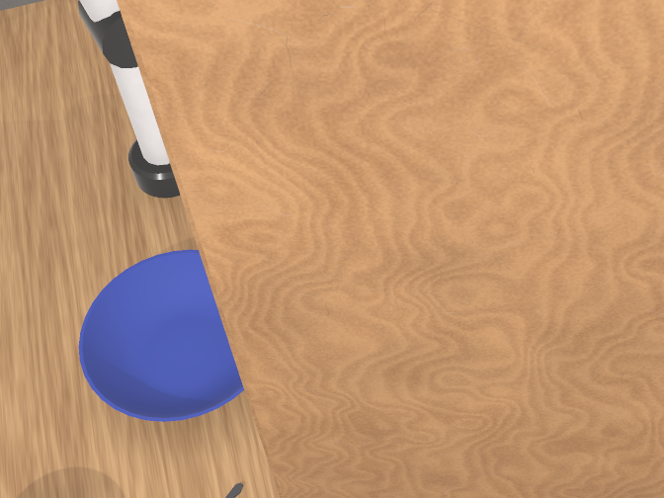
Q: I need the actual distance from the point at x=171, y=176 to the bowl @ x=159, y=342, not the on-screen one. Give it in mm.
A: About 165 mm, straight-line.
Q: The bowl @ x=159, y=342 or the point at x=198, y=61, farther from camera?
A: The bowl @ x=159, y=342 is deeper.
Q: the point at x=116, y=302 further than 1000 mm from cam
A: no
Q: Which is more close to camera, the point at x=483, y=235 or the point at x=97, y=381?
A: It looks like the point at x=483, y=235 is nearer.
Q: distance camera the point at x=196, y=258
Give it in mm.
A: Roughly 810 mm from the viewpoint.
